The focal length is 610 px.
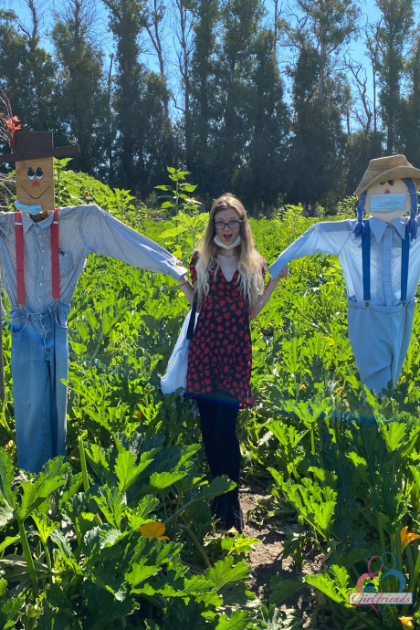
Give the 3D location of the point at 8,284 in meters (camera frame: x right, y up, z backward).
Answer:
(-0.87, 0.13, -2.63)

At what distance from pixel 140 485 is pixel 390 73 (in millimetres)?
42735

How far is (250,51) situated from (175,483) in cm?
3776

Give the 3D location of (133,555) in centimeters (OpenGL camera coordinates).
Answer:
(-21, -65, -165)

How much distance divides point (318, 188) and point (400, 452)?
34894 mm

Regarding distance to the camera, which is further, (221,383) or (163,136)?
(163,136)

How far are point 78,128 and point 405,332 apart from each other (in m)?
32.2

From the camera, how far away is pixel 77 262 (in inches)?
106

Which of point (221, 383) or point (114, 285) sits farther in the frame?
point (114, 285)

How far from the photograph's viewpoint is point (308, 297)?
5633 millimetres

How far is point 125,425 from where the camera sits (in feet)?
7.91

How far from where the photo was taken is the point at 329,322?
441 cm

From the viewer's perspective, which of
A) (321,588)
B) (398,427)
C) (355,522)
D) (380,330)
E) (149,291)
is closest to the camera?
(321,588)

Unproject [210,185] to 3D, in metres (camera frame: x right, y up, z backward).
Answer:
(0.03, 7.11, -33.69)

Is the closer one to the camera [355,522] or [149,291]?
[355,522]

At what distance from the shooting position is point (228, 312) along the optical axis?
2686 millimetres

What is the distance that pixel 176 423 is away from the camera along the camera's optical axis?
2.79 meters

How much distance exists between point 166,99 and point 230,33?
18.8 ft

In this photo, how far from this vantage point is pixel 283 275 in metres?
2.92

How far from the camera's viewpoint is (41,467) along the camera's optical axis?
8.77 feet

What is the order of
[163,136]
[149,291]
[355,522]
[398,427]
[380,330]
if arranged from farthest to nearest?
[163,136] > [149,291] > [380,330] > [355,522] > [398,427]

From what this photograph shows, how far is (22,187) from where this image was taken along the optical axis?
261 cm

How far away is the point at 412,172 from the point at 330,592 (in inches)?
80.0
